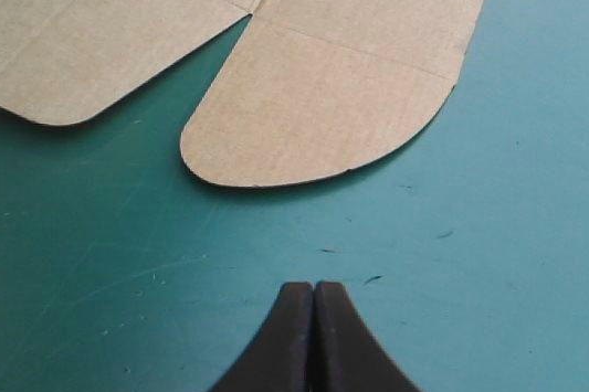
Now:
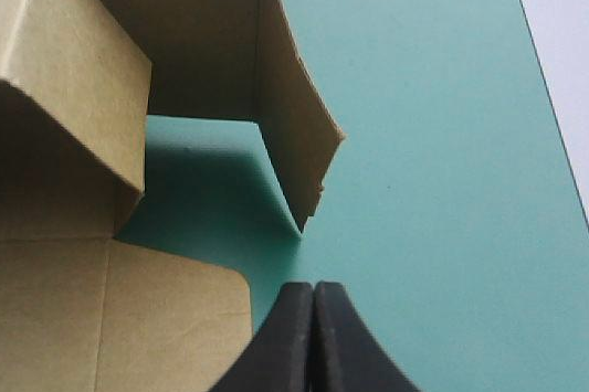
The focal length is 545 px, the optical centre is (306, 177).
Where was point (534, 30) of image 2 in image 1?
out of view
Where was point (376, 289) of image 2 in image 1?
out of view
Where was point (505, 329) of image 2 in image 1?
out of view
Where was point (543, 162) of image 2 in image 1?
out of view
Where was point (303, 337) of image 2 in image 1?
on the gripper
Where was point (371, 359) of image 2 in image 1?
on the gripper
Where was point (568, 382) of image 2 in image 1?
out of view
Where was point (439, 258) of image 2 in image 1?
out of view
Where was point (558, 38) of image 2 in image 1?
out of view
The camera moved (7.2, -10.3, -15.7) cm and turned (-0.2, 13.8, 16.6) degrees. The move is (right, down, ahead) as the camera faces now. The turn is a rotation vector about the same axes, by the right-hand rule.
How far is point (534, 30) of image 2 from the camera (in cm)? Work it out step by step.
Same point in image 1: out of view, so can't triangulate
Estimated depth: about 58.2 cm
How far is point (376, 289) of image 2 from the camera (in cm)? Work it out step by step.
Same point in image 1: out of view, so can't triangulate
Estimated depth: about 40.3 cm
